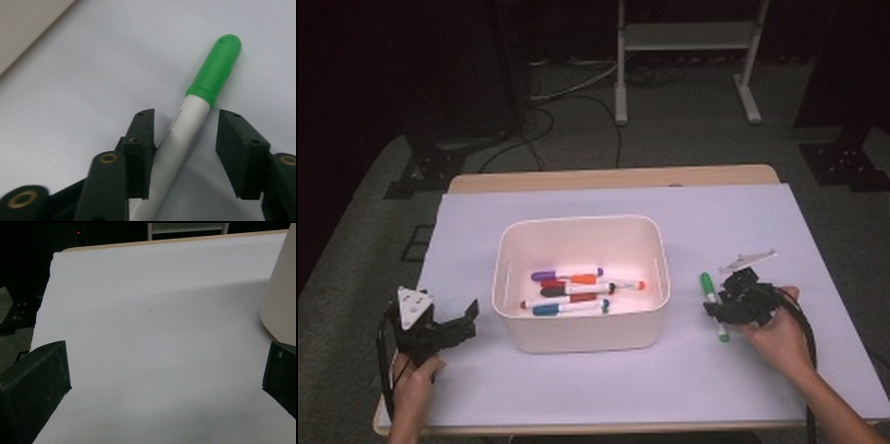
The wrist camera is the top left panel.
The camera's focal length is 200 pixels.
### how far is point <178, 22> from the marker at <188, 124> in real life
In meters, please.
0.076 meters.

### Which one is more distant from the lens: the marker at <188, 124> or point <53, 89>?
Point <53, 89>.

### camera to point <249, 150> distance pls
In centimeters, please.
6.3 centimeters.

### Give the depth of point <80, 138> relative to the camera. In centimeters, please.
11.9 centimeters.

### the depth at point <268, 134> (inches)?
4.2 inches.

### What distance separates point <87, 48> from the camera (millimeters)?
137 millimeters.

